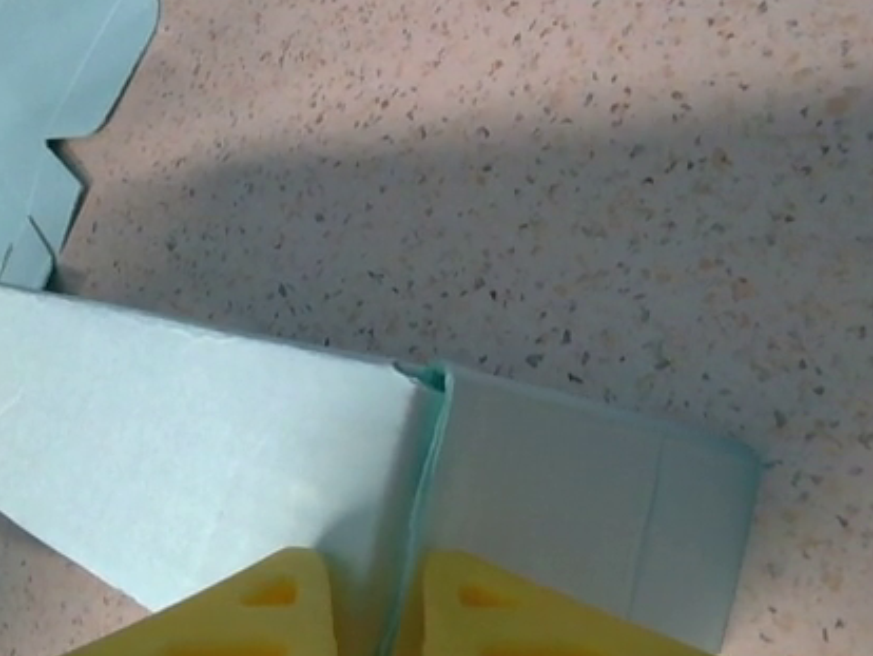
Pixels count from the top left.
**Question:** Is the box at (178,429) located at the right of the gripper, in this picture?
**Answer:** No.

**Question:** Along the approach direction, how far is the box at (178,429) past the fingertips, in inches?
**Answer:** 1.1

